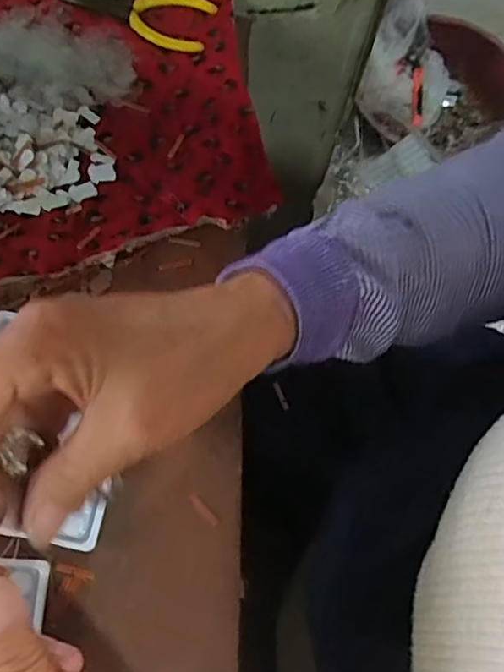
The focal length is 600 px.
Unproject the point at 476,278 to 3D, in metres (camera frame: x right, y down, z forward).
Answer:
(0.113, -0.028, 0.321)

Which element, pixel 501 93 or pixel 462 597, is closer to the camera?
pixel 462 597

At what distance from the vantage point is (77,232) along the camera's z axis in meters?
0.40

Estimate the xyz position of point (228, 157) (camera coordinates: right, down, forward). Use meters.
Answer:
(-0.018, -0.123, 0.430)

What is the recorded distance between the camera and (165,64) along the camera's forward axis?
1.544ft

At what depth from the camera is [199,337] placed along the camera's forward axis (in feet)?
0.73

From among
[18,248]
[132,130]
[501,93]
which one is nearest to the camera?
[18,248]

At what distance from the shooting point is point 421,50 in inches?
57.96

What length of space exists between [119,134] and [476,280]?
26.5cm

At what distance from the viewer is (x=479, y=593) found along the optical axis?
0.25m

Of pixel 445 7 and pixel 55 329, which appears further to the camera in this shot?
pixel 445 7

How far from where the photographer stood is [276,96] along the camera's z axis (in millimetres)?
605

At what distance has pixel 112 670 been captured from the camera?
11.86 inches

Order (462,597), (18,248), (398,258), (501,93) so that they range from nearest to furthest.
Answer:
(462,597) < (398,258) < (18,248) < (501,93)

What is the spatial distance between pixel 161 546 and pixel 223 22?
0.39m

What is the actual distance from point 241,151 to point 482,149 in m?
0.16

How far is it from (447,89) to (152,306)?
57.01 inches

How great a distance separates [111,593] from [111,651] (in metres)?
0.03

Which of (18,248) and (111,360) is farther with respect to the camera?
(18,248)

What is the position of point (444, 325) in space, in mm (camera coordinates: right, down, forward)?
(99, -5, 326)

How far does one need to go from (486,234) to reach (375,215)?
0.07m

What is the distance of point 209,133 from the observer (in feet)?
1.45

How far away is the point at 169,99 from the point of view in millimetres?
459
